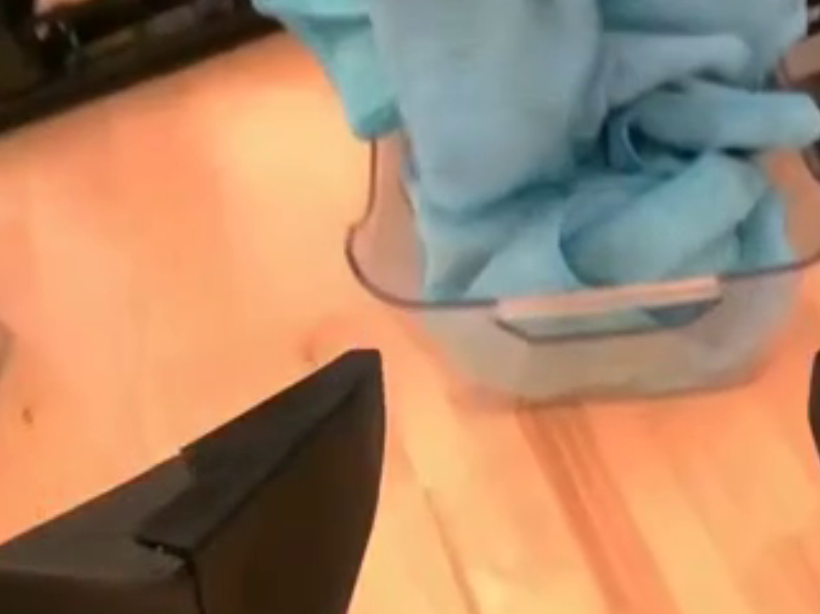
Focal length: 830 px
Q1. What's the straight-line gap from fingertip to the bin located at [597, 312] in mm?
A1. approx. 169 millimetres

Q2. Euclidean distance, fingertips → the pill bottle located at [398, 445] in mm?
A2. I can't answer that: there isn't a pill bottle in the photo.

